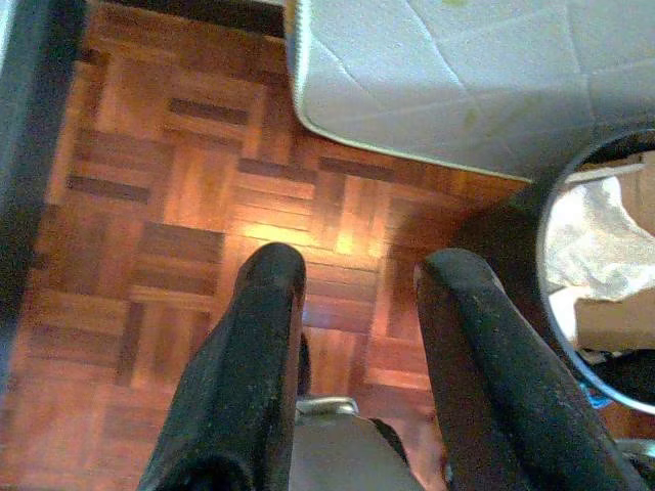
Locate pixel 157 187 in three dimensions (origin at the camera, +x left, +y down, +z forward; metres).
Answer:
(0.274, -0.090, 0.667)

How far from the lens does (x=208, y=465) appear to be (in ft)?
0.274

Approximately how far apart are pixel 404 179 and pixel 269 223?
238mm

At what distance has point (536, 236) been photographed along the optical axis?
43.5cm

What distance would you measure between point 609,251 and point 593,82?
0.225m

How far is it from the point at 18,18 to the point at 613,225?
82.5 cm

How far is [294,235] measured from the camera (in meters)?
0.684

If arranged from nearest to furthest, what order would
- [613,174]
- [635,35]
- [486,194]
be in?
[635,35]
[613,174]
[486,194]

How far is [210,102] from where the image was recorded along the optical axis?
68.6cm

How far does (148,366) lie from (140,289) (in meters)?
0.118

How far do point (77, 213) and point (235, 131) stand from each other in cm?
27.7

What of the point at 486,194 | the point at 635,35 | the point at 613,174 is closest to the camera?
the point at 635,35

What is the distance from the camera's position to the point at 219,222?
2.207ft

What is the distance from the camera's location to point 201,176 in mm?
676

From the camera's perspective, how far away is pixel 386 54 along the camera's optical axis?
0.422 meters

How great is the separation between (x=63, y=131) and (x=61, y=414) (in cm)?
43.3

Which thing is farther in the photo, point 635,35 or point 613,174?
point 613,174

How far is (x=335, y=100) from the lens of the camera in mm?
542

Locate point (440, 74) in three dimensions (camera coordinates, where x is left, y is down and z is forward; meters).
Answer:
(-0.117, -0.180, 0.444)

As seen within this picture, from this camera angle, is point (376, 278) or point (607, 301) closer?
point (607, 301)

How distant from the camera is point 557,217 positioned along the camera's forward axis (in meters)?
0.547

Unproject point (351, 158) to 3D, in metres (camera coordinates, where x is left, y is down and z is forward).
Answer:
(-0.037, -0.144, 0.704)

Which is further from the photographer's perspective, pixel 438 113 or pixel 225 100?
pixel 225 100
